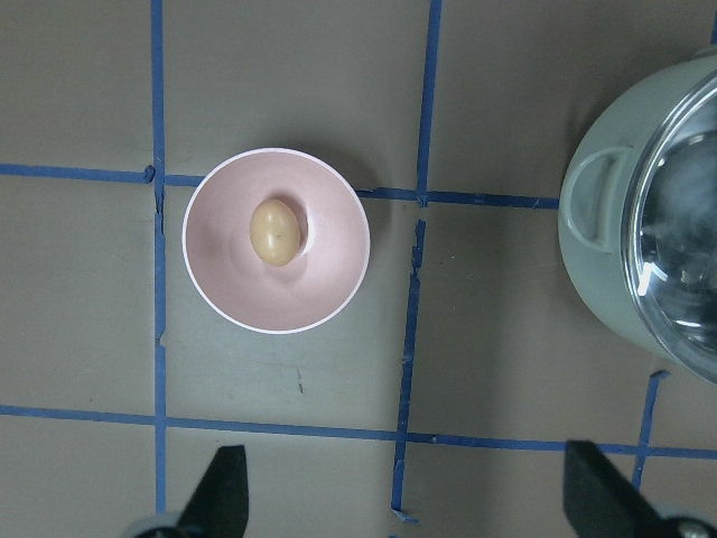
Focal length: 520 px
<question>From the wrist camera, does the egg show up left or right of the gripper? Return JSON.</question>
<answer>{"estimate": "left"}</answer>
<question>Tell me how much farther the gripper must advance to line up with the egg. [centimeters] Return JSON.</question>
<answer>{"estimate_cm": 28.7}</answer>
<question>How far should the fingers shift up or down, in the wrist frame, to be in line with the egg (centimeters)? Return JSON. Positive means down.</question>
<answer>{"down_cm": -5.8}</answer>
